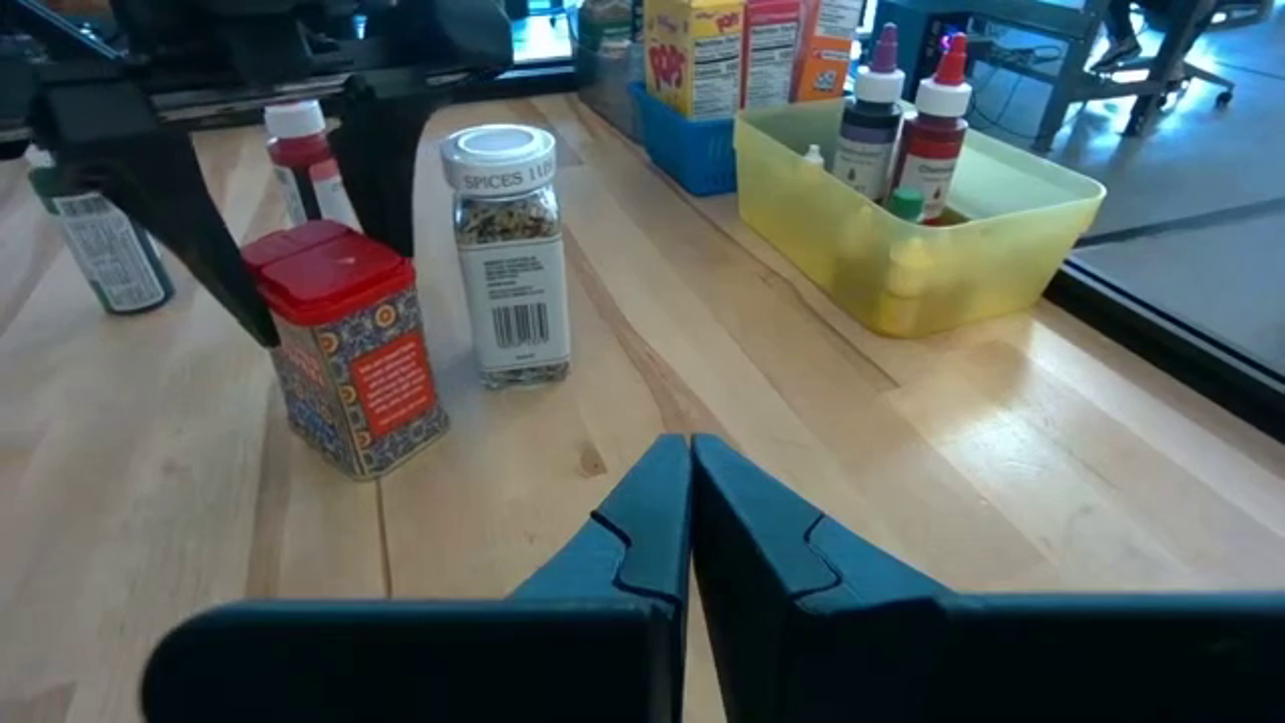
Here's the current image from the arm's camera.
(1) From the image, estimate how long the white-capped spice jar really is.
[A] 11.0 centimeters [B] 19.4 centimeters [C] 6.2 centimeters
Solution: A
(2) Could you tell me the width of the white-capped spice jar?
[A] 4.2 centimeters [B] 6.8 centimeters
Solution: A
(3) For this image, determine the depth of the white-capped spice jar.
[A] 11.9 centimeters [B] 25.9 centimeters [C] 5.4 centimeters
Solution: B
